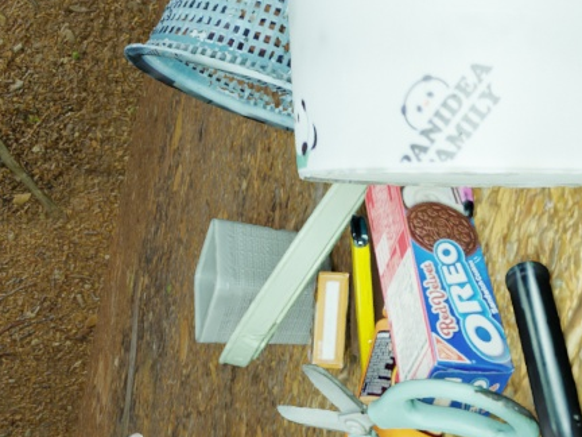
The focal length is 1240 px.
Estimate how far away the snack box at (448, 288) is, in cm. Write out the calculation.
Endpoints: (420, 186), (456, 379)
True span ≈ 13.2 cm
Apparent span = √((456 − 420)² + (379 − 186)²) = 196 px
Depth = focal length × true span ÷ apparent span = 1240 × 13.2 ÷ 196 = 83.5 cm
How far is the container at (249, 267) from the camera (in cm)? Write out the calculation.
Endpoints: (225, 219), (225, 343)
True span ≈ 11.7 cm
Apparent span = 343 − 219 = 124 px
Depth = focal length × true span ÷ apparent span = 1240 × 11.7 ÷ 124 = 117.0 cm
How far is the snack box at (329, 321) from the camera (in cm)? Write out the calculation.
Endpoints: (332, 271), (326, 368)
True span ≈ 8.2 cm
Apparent span = √((332 − 326)² + (368 − 271)²) = 97 px
Depth = focal length × true span ÷ apparent span = 1240 × 8.2 ÷ 97 = 104.8 cm
